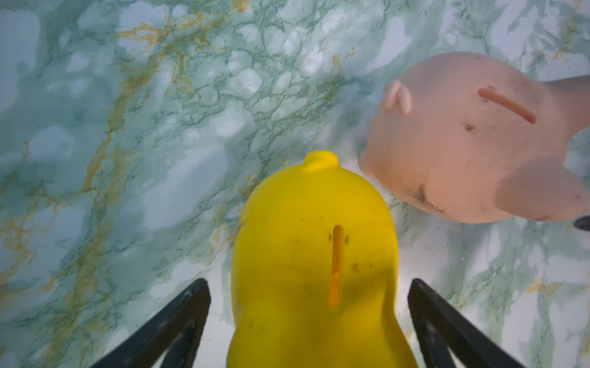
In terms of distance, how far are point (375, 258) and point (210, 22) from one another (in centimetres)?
22.1

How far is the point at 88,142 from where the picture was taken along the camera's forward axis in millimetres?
168

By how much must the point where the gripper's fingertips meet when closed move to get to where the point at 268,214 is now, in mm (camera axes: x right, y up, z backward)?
(-17, 32, -2)

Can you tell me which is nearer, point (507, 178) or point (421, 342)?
point (421, 342)

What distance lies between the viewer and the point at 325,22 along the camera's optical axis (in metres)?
0.200

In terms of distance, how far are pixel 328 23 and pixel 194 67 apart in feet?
0.430

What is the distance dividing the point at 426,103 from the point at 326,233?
9.0 centimetres

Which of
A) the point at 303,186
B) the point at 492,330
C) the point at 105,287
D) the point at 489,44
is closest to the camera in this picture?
the point at 303,186

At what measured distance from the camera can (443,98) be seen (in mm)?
113

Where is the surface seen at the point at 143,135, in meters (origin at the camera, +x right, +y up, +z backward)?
(-0.135, 0.030, -0.173)

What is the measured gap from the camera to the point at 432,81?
11.7 centimetres

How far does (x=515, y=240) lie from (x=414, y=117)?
20.1cm

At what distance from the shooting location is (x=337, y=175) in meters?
0.102

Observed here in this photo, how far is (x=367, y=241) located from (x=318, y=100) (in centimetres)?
13.8

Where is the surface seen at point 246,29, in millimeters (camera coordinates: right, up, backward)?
(-54, 125, -190)

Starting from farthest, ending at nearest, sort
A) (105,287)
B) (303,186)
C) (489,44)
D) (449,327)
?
1. (489,44)
2. (105,287)
3. (303,186)
4. (449,327)

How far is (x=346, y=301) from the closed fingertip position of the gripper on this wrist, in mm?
20

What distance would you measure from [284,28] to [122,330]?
0.906ft

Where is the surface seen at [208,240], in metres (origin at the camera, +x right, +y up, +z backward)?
(-0.081, -0.053, -0.174)

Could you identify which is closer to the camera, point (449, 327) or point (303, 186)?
point (449, 327)

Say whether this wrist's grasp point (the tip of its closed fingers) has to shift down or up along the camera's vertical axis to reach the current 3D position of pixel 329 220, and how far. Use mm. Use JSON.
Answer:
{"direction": "up", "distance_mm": 31}

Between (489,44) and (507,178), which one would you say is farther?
(489,44)

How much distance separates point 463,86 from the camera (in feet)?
0.359

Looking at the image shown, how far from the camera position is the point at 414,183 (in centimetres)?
13.2

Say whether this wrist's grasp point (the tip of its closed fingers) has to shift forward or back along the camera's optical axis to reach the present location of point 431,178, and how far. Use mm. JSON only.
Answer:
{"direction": "forward", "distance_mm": 28}

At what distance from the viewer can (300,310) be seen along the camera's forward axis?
3.26 inches

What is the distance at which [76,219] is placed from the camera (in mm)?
163
